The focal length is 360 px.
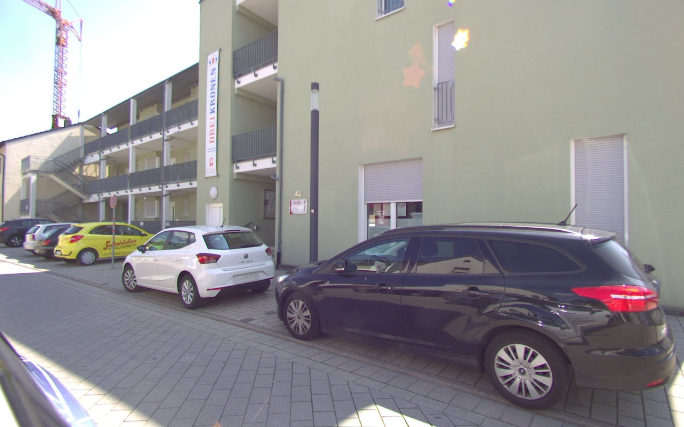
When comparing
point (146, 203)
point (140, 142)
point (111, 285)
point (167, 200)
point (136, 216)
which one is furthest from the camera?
point (136, 216)

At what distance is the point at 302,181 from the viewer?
1049cm

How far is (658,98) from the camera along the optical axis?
5.65 meters

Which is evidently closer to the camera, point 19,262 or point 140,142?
point 19,262

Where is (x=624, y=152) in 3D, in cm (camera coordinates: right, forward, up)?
(488, 601, 98)

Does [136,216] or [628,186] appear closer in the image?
[628,186]

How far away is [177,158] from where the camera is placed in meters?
24.1

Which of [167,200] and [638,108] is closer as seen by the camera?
[638,108]

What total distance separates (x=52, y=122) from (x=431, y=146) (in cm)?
4922

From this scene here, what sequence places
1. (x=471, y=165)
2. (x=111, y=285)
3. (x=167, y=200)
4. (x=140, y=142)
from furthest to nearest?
(x=140, y=142) → (x=167, y=200) → (x=111, y=285) → (x=471, y=165)

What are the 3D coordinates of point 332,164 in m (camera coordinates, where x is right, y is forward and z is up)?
(-0.13, 9.59, 1.27)

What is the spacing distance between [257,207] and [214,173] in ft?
6.52

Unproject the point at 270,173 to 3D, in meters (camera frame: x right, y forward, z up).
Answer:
(-2.39, 12.81, 1.37)

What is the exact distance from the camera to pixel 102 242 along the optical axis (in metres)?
13.1

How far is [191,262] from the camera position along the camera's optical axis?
6.18 metres

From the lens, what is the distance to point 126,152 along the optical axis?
81.3 ft

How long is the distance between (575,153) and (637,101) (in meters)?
1.13

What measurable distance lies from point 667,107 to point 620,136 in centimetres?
69

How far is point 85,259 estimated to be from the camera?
41.5 ft

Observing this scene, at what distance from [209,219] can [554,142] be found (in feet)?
38.2

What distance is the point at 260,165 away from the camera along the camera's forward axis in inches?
471

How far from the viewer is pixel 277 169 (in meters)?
11.2

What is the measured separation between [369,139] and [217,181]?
22.4 feet
